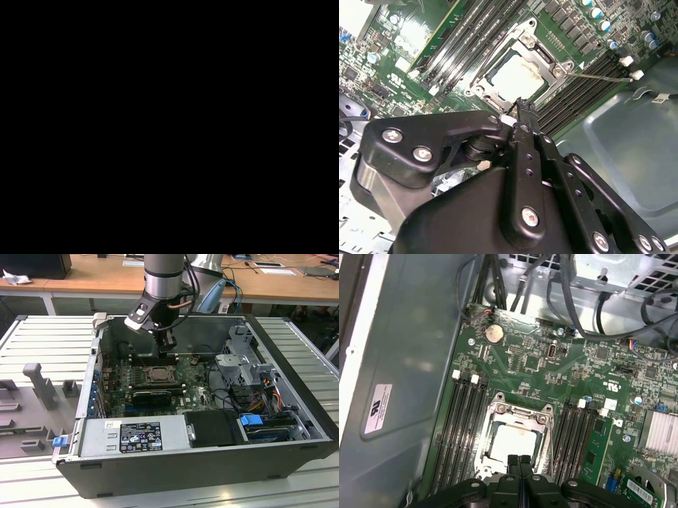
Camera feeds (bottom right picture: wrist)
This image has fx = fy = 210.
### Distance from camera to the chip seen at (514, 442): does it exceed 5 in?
yes

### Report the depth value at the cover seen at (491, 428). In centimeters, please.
I'd estimate 23.1 cm.

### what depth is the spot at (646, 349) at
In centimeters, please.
Approximately 23.4 cm.

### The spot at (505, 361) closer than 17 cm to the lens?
no

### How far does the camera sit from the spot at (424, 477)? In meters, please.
0.235 m or so.

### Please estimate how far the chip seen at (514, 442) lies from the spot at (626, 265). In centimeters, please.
That's roughly 18.6 cm.

